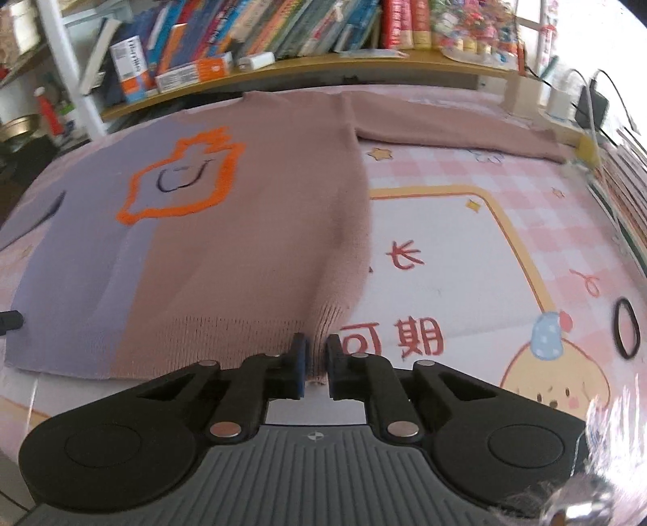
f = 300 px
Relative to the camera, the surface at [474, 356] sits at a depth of 15 centimeters.
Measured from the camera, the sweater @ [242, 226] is 23 centimeters away.
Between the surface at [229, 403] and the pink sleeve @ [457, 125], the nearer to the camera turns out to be the surface at [229, 403].
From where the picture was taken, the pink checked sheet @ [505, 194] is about 24 centimeters away.
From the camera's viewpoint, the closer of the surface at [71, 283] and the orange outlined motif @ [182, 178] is the surface at [71, 283].
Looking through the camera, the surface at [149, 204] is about 27 centimeters away.
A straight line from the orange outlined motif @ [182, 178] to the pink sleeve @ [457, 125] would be 33 centimeters long.
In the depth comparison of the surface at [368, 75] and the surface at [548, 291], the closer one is the surface at [548, 291].
